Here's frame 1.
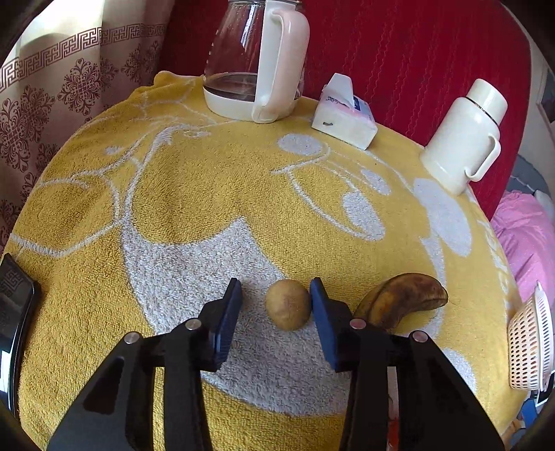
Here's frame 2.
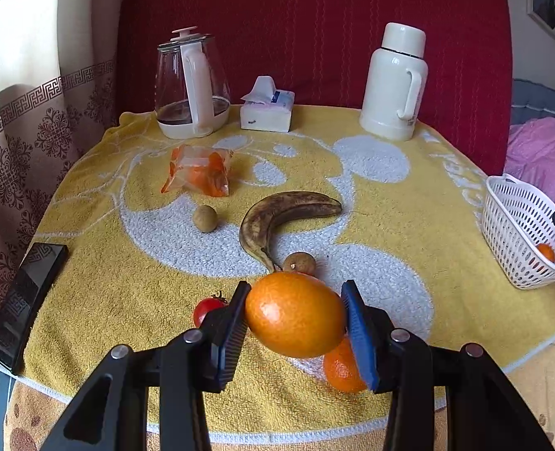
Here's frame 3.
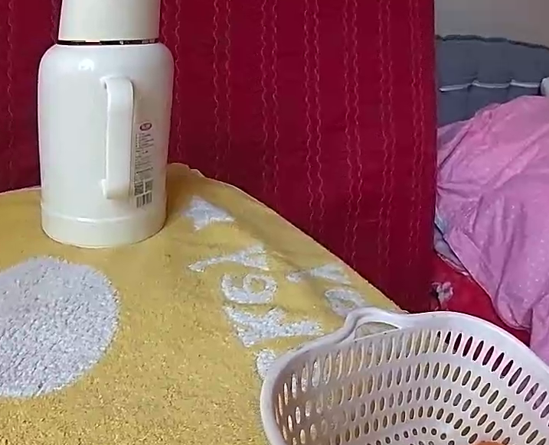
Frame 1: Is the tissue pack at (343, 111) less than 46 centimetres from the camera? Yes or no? Yes.
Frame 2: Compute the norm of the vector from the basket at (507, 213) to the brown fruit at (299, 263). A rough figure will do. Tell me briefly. ~22 centimetres
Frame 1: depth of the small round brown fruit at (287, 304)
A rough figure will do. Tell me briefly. The small round brown fruit at (287, 304) sits about 11 centimetres away.
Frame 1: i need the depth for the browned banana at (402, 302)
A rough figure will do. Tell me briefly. Estimated at 11 centimetres.
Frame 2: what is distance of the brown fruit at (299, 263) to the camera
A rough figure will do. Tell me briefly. Close to 21 centimetres.
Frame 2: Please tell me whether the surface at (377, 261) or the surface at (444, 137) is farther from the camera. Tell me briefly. The surface at (444, 137).
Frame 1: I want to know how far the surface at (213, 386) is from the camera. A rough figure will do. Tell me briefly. Estimated at 9 centimetres.
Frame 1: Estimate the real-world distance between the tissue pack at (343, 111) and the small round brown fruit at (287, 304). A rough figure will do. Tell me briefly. It comes to 27 centimetres.
